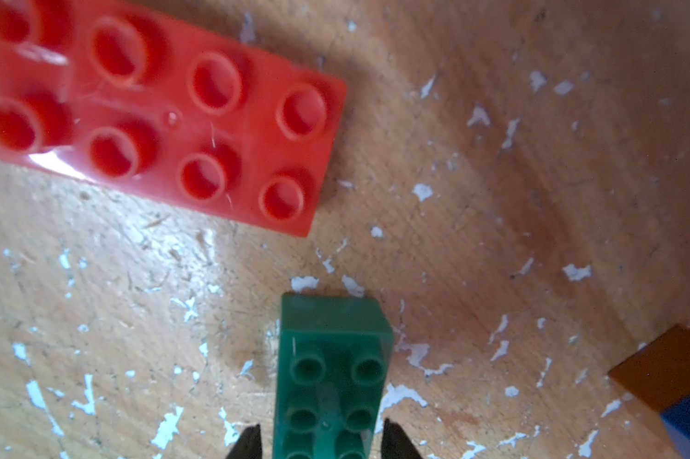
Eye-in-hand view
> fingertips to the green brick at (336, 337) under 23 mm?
No
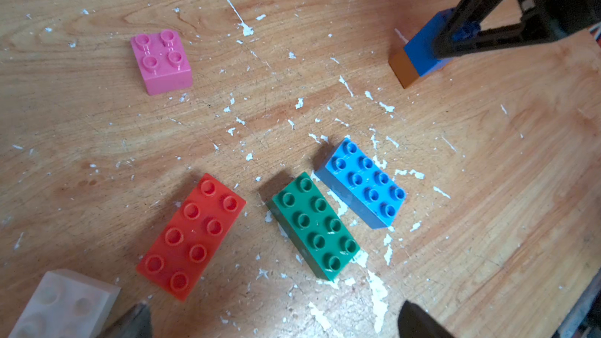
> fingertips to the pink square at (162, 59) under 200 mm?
Yes
